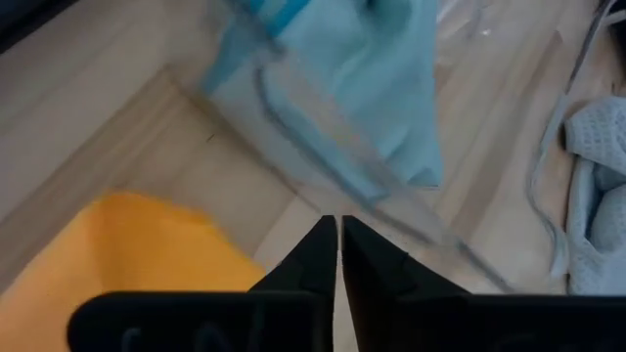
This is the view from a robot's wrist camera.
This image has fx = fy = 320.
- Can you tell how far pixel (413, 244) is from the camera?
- Somewhere near 22 centimeters.
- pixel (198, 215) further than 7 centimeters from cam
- yes
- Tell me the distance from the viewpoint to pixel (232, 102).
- Close to 16 centimeters.
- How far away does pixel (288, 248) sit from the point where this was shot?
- About 17 centimeters.
